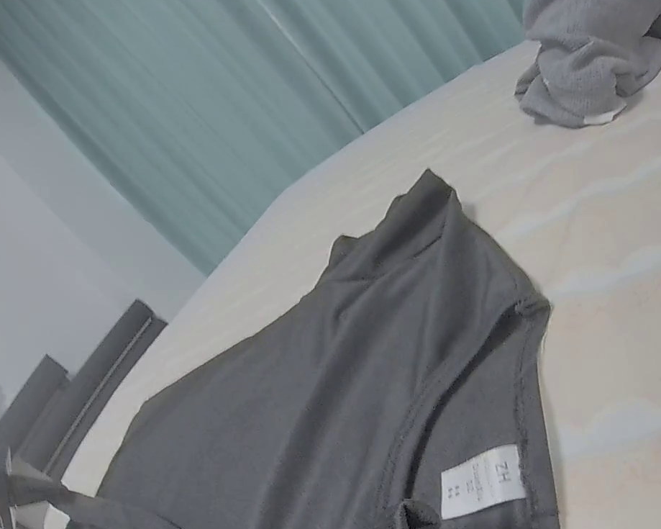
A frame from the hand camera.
which is nearer, the point at [145, 402] or the point at [177, 50]
Answer in a sentence.
Between the point at [145, 402] and the point at [177, 50], the one closer to the camera is the point at [145, 402].
which is nearer, the point at [130, 286] or the point at [473, 90]
Answer in a sentence.
Between the point at [130, 286] and the point at [473, 90], the one closer to the camera is the point at [473, 90].
which is nearer, the point at [160, 390] or the point at [106, 177]
Answer in a sentence.
Between the point at [160, 390] and the point at [106, 177], the one closer to the camera is the point at [160, 390].
Between the point at [160, 390] and the point at [473, 90], how far is it? Answer in a sentence.
In the real scene, the point at [473, 90] and the point at [160, 390] are separated by 2.7 feet, point to point.
More than 20 feet between the camera and the point at [190, 195]?
no
